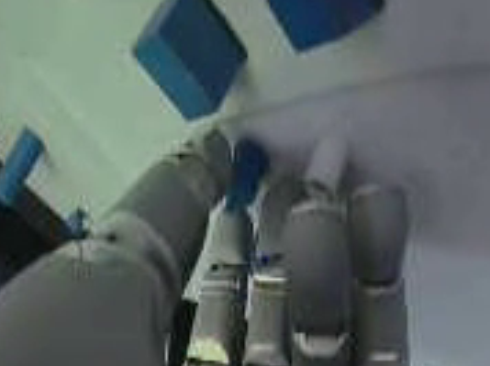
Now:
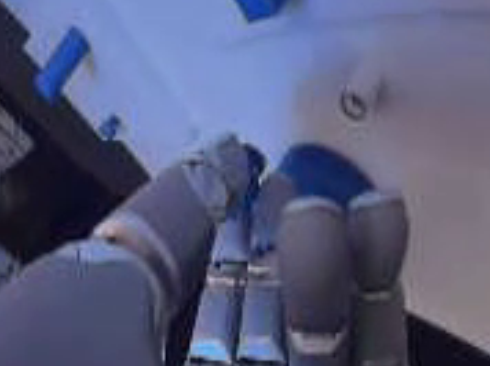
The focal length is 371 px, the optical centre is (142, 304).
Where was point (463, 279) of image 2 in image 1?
[456, 342]
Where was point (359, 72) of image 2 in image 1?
[320, 154]
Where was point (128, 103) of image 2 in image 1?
[90, 196]
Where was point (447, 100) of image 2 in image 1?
[423, 170]
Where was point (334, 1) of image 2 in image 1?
[283, 81]
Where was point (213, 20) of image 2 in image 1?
[159, 113]
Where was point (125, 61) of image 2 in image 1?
[81, 158]
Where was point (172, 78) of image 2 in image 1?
[129, 172]
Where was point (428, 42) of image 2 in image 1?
[395, 111]
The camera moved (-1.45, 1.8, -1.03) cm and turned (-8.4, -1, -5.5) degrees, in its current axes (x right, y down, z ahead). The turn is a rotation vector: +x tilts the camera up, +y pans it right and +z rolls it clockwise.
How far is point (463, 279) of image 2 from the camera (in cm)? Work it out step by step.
In image 1: (456, 342)
Lens distortion: too large to triangulate
Depth by eye ≈ 14.1 cm
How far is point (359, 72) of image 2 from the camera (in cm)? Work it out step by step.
In image 1: (320, 154)
Lens distortion: too large to triangulate
Depth by eye ≈ 10.4 cm
